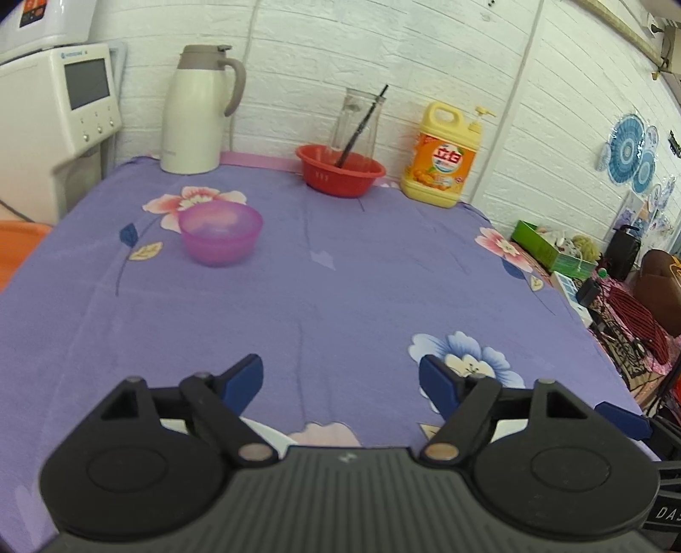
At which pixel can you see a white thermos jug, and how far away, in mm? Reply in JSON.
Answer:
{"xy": [198, 111], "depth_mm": 463}

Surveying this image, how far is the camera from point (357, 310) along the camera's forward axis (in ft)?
1.12

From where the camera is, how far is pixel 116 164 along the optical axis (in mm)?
571

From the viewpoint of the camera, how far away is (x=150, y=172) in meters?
0.49

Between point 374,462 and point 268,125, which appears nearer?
point 374,462

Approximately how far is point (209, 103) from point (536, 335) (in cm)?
66.1

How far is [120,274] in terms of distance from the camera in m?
0.28

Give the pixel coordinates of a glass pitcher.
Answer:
[356,119]

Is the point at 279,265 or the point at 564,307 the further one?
the point at 564,307

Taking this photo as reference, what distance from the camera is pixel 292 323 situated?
0.989 ft

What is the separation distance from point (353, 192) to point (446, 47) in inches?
17.33

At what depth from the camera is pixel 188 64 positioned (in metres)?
0.41

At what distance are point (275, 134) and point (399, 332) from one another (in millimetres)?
546

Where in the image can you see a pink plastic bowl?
(219, 232)

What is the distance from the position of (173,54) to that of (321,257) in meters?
0.57

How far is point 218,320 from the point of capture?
277 mm

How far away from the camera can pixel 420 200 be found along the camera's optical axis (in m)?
0.70

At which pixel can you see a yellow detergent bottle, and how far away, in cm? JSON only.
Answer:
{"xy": [447, 158], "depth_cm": 63.9}

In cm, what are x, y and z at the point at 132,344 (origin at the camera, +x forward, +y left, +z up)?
(22.2, 18.9, -5.4)

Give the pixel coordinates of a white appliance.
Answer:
(55, 115)

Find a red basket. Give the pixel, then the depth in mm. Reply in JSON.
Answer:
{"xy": [341, 170], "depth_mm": 529}

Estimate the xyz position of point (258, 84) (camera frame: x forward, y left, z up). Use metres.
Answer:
(0.563, 0.201, 0.426)

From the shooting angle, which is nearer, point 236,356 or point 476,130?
point 236,356
